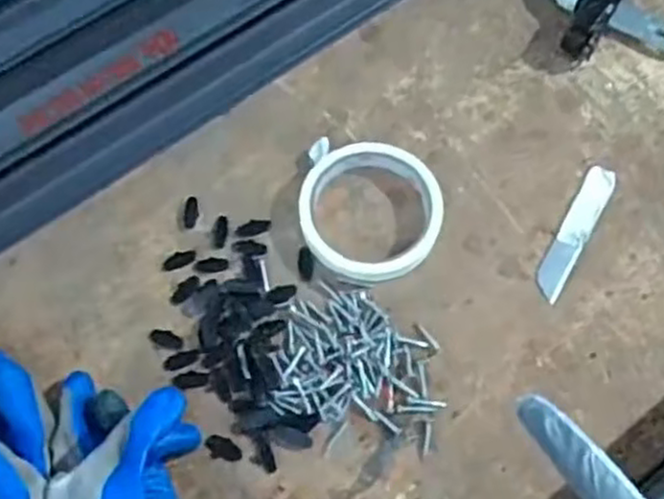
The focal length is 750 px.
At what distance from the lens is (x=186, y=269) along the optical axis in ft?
1.63

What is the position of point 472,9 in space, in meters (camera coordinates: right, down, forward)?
(0.107, -0.183, 0.568)

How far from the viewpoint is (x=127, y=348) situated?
47.4 cm

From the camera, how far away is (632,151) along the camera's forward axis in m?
0.53

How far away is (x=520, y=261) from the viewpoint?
1.645 feet

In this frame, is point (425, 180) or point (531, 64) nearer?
point (425, 180)

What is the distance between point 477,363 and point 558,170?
0.498 ft

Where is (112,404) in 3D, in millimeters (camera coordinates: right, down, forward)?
(-131, 92, 444)

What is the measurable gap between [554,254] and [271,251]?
7.51 inches

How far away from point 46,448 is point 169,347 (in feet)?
0.31

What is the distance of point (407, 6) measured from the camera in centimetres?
56.7

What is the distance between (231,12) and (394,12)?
0.401 ft

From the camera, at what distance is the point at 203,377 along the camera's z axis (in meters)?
0.47

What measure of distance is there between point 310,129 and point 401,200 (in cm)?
8.4

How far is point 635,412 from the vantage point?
18.46 inches

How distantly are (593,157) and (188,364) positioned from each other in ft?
1.03

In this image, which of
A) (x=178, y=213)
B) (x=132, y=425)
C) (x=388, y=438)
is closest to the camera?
(x=132, y=425)

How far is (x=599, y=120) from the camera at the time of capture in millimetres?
538

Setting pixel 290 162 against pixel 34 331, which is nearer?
pixel 34 331

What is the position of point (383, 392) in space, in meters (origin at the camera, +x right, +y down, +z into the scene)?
(0.032, 0.090, 0.467)

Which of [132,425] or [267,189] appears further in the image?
[267,189]

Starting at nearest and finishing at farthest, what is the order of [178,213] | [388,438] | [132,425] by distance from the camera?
[132,425]
[388,438]
[178,213]

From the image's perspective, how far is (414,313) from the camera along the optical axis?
487 mm
